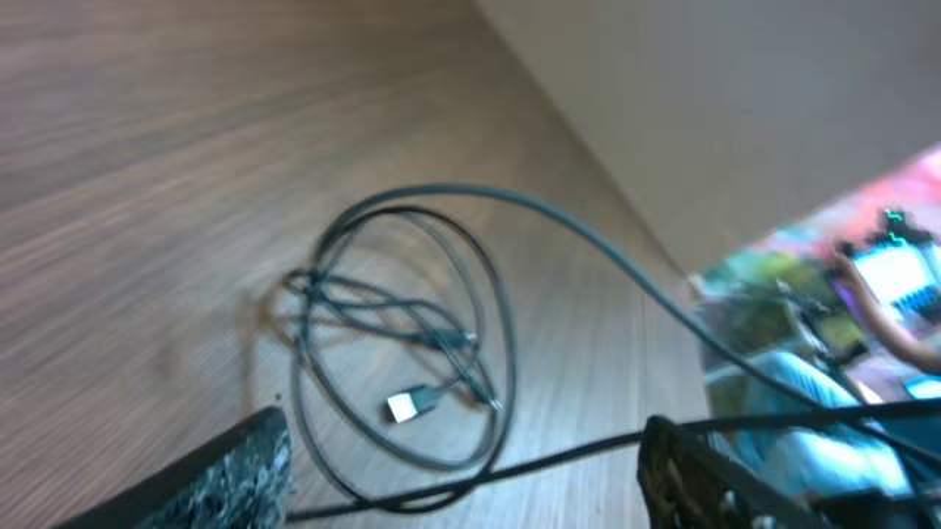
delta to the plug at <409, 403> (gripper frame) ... left 3.2 centimeters / down 10.6 centimeters / forward 12.5 centimeters
